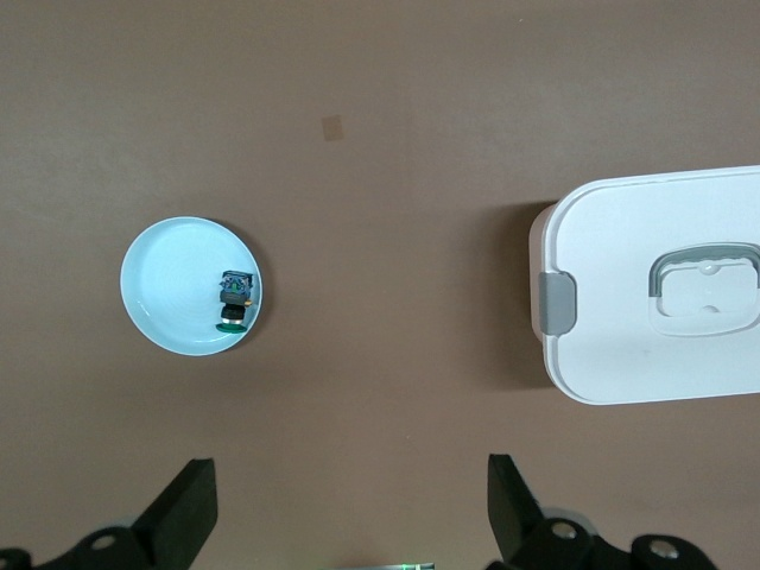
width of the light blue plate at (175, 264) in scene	18.3 cm
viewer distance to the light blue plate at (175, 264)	61.2 cm
